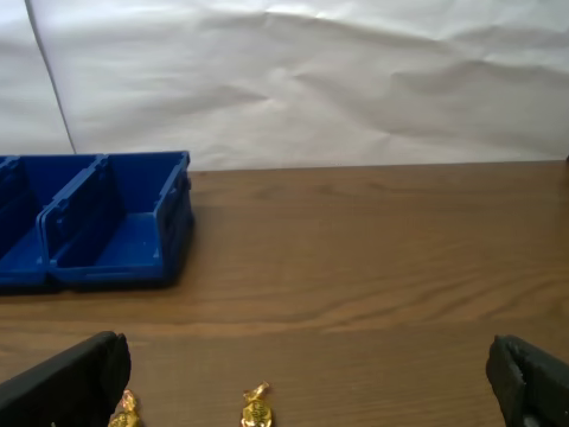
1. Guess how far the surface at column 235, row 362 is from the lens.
11.7 inches
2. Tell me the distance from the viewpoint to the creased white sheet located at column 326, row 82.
21.8 inches
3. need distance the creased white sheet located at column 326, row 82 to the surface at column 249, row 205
8.3 inches
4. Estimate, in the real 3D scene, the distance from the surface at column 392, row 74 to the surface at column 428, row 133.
4.4 inches
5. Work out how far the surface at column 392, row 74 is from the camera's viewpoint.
21.7 inches
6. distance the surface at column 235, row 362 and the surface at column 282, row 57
15.9 inches
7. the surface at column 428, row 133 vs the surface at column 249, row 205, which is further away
The surface at column 428, row 133
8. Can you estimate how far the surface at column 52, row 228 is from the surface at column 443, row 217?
16.6 inches
